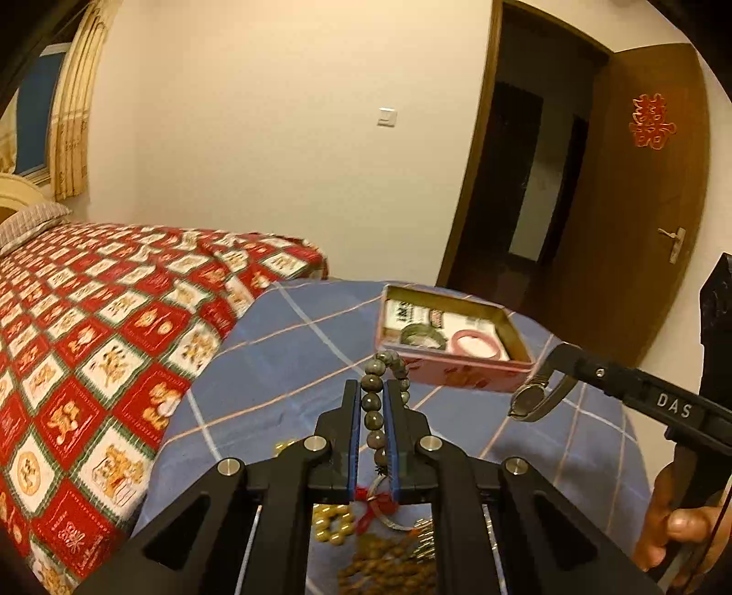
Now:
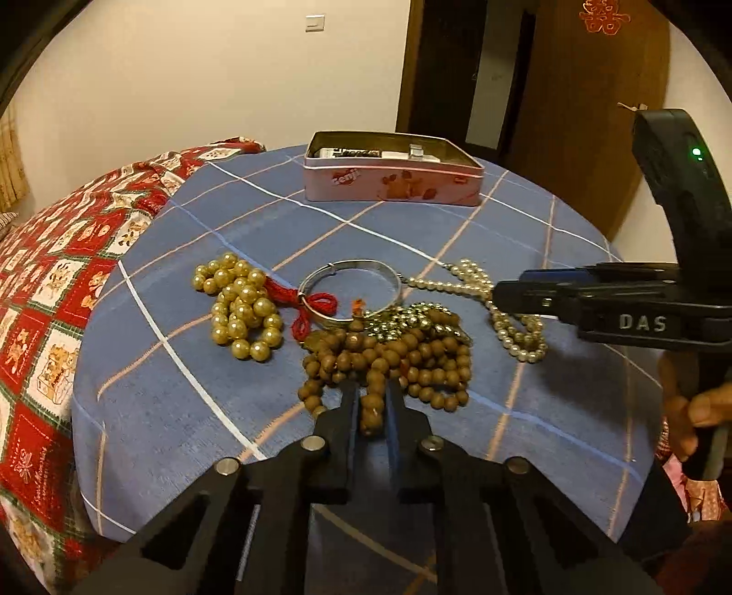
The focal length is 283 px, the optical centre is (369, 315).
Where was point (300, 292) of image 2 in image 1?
[370, 495]
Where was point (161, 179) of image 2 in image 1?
[227, 283]
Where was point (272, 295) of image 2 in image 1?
hidden
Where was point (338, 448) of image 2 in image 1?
on the gripper
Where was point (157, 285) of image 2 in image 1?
[235, 447]
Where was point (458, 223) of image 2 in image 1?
[501, 418]
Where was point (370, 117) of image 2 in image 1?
[425, 227]
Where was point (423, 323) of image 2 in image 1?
hidden
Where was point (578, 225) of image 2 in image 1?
[603, 403]
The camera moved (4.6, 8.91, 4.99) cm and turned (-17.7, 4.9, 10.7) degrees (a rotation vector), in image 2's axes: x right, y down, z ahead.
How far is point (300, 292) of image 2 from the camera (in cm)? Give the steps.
In image 1: (370, 495)
Lens distortion: too large to triangulate
Depth by eye ~ 17.0 cm
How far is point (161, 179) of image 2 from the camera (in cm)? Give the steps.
In image 1: (227, 283)
Lens distortion: too large to triangulate
Depth by eye ~ 31.7 cm
